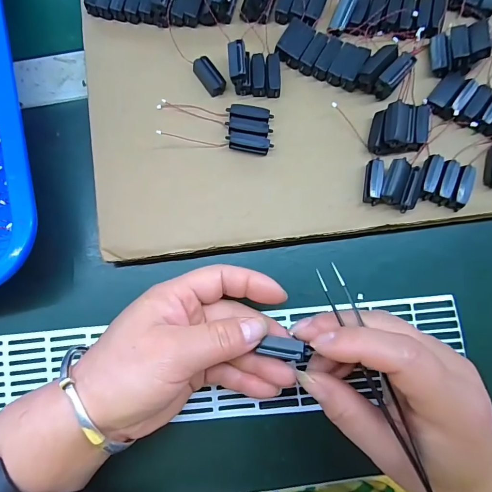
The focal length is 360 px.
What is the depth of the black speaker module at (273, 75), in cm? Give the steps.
Edges: (273, 53), (274, 98)
True span ~ 3.2 cm
Apparent span = sqrt((274 - 273)**2 + (98 - 53)**2) = 45 px
Depth = focal length * true span / apparent span = 360 * 3.2 / 45 = 25.6 cm
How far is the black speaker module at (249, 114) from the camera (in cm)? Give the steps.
Edges: (226, 108), (273, 116)
True span ~ 3.3 cm
Apparent span = sqrt((273 - 226)**2 + (116 - 108)**2) = 48 px
Depth = focal length * true span / apparent span = 360 * 3.3 / 48 = 24.8 cm
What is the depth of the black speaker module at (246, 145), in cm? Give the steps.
Edges: (226, 137), (272, 147)
True span ~ 3.2 cm
Apparent span = sqrt((272 - 226)**2 + (147 - 137)**2) = 47 px
Depth = focal length * true span / apparent span = 360 * 3.2 / 47 = 24.5 cm
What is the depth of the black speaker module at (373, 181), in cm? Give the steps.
Edges: (377, 158), (372, 205)
True span ~ 3.2 cm
Apparent span = sqrt((377 - 372)**2 + (205 - 158)**2) = 47 px
Depth = focal length * true span / apparent span = 360 * 3.2 / 47 = 24.5 cm
